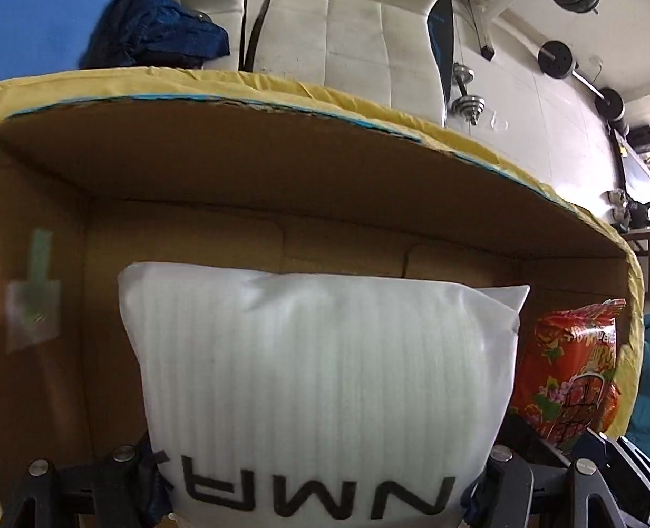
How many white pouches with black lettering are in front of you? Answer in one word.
One
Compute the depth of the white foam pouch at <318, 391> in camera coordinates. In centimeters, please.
6.5 cm
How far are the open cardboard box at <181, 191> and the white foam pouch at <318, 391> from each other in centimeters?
12.8 cm
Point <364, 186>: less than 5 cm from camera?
no
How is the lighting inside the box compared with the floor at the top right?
Dimmer inside the box
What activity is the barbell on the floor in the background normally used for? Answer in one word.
Weightlifting
